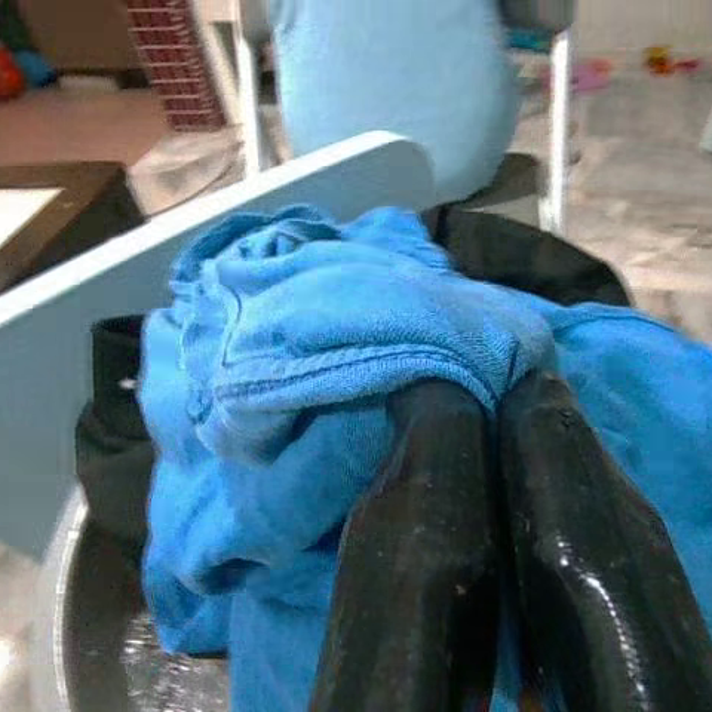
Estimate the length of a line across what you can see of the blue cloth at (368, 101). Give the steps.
Real size ≈ 29.3 cm
Opposite edges: (281, 101), (518, 101)
Size in pixels = 518 − 281 = 237 px
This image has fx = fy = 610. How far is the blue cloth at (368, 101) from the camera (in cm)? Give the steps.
Depth = focal length × real size ÷ size in pixels = 610 × 29.3 ÷ 237 = 75.4 cm
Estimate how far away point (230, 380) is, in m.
0.112
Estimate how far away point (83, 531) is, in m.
0.282
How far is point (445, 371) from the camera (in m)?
0.085
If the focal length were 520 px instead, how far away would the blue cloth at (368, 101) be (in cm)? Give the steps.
Depth = focal length × real size ÷ size in pixels = 520 × 29.3 ÷ 237 = 64.3 cm
